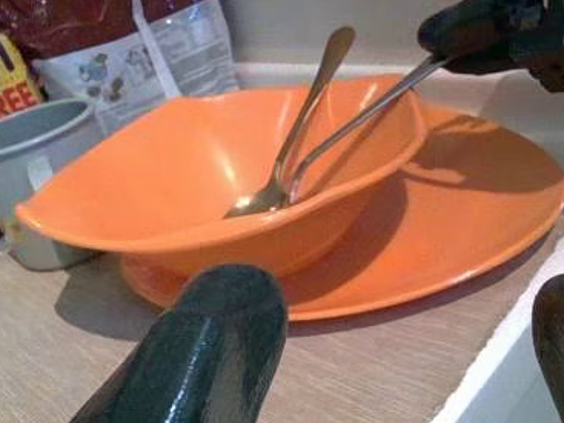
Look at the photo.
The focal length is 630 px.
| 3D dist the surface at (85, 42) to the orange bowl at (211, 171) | 0.166 m |
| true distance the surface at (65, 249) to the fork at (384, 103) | 0.205 m |
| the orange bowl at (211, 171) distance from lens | 0.376 m |
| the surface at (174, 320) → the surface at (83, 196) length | 0.254 m |
